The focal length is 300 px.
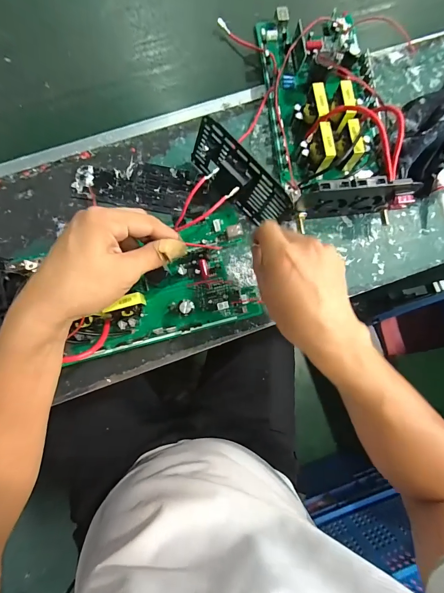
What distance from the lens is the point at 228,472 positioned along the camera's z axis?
1.218 ft

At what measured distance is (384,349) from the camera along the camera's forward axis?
37.35 inches

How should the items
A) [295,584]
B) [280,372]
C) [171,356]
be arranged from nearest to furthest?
[295,584] → [171,356] → [280,372]

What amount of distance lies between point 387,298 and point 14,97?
1.168m

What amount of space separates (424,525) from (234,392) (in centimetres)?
30.2

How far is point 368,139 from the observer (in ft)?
1.187

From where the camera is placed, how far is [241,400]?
0.519m

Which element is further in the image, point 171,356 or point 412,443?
point 171,356

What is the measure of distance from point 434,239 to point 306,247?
246mm

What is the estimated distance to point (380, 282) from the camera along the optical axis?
1.233ft

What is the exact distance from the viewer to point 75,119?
59.6 centimetres

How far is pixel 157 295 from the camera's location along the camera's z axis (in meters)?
0.351

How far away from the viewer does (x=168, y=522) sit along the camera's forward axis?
0.297 m

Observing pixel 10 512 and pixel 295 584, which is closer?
pixel 295 584

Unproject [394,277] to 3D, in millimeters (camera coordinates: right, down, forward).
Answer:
(214, -23, 378)

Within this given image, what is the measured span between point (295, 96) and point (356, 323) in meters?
0.298

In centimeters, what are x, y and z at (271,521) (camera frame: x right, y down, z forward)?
(4.8, 22.0, 28.8)

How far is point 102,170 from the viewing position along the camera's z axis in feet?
1.218

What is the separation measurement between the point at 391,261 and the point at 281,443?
1.156 feet

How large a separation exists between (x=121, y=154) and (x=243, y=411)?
0.424 m

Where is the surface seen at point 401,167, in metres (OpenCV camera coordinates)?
(0.196, -0.140, 0.336)

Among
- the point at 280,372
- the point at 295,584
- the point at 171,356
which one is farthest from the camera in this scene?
the point at 280,372
